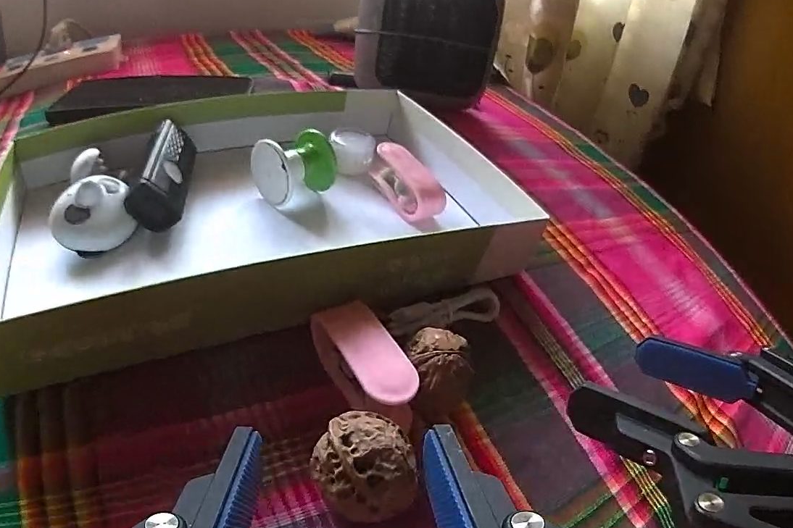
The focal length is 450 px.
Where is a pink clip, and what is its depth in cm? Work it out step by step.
Location: (367, 366)
Edge pixels: (328, 310), (410, 427)
Span in the image = sqrt((410 - 328)**2 + (427 - 310)**2) = 143 px
Physical span ~ 4.7 cm
Distance from the camera = focal length * physical span / span in the image = 450 * 4.7 / 143 = 14.8 cm
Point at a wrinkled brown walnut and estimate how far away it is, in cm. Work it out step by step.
Location: (363, 466)
Edge pixels: (322, 493), (407, 440)
Span in the image = sqrt((407 - 322)**2 + (493 - 440)**2) = 100 px
Physical span ~ 2.7 cm
Distance from the camera = focal length * physical span / span in the image = 450 * 2.7 / 100 = 12.2 cm
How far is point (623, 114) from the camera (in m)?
0.719
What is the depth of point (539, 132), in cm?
37.0
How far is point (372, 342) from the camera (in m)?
0.141
